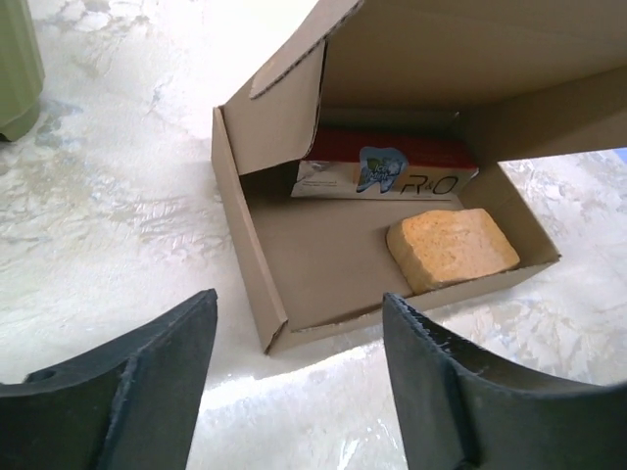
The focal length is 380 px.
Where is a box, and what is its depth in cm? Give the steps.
Pixel: (351, 164)
Endpoints: (383, 199), (386, 132)
Size in the image = √((386 - 383)² + (199 - 132)²) = 67 px
True size ≈ 6.3 cm
Distance from the camera = focal length · true size / size in the image = 380 · 6.3 / 67 = 35.7 cm
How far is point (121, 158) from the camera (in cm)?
31.6
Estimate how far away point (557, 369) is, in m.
0.339
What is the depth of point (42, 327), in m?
0.233
